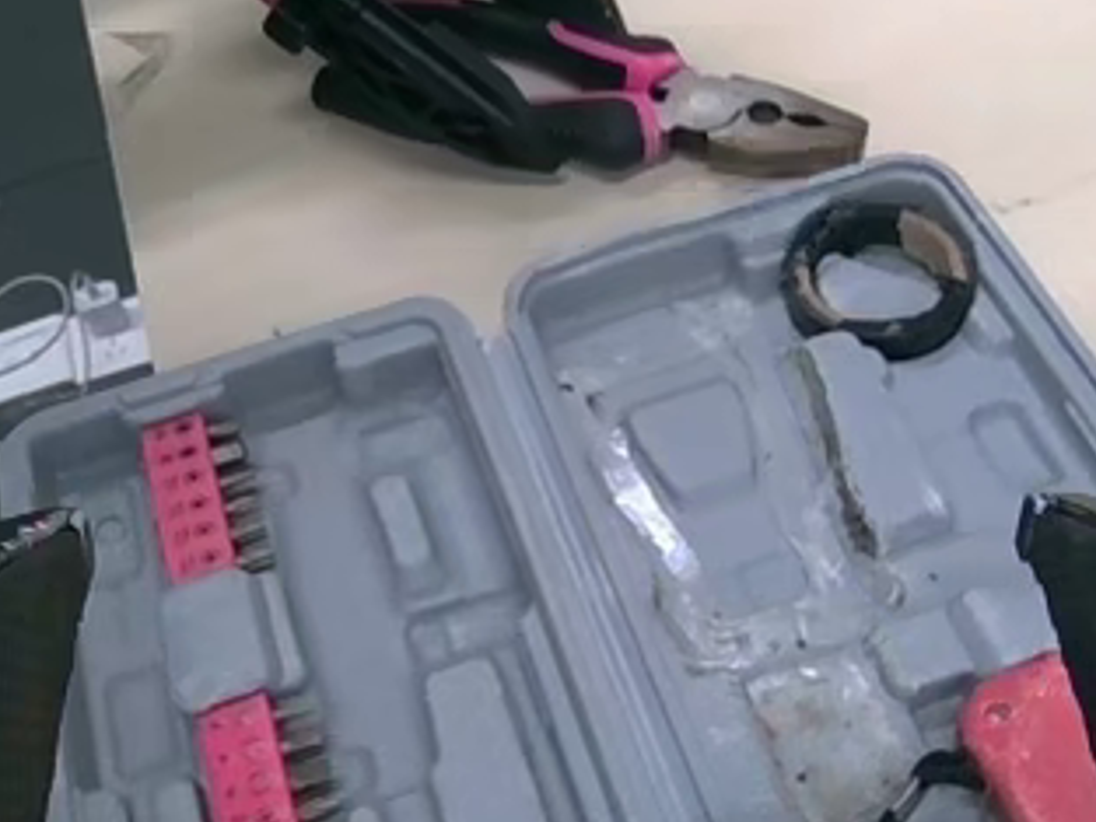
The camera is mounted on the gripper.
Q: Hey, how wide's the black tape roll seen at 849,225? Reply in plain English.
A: In reality, the black tape roll seen at 849,225 is 4.4 centimetres wide.
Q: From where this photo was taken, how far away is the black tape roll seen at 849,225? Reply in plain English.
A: The black tape roll seen at 849,225 is at a depth of 34.3 centimetres.
